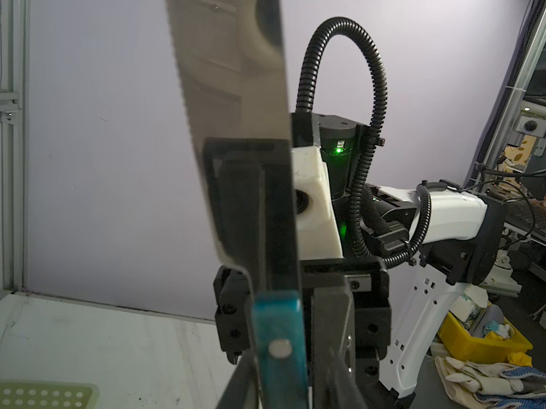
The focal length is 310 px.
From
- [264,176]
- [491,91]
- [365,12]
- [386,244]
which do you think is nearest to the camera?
[264,176]

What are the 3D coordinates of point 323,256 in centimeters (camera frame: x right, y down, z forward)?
(3.0, 2.8, 18.8)

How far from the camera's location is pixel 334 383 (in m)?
0.079

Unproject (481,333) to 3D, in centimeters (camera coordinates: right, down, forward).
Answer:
(54.5, 31.3, 80.2)

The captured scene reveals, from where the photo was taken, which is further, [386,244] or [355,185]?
[386,244]

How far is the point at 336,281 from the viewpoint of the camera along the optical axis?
0.567ft

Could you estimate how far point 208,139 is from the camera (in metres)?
0.061

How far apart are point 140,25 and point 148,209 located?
1.168ft

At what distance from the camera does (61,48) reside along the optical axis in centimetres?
62.6

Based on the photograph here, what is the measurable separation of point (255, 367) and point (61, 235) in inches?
31.91

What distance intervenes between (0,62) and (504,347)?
124.4 centimetres

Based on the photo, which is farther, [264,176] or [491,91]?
[491,91]

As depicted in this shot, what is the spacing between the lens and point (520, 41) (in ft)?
2.083

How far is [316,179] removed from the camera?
13.4 cm

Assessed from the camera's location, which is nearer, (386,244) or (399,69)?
(386,244)

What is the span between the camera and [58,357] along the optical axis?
2.013 feet

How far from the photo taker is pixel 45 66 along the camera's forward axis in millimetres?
635

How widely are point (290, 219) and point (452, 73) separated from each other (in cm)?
75.6

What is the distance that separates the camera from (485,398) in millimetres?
697

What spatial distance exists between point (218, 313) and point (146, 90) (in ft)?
1.919

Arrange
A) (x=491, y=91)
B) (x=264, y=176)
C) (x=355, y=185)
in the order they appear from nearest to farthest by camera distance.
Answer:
(x=264, y=176) → (x=355, y=185) → (x=491, y=91)

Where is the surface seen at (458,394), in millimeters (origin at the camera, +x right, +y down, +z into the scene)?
(420, 400, 702)

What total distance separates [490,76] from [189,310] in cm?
87.5
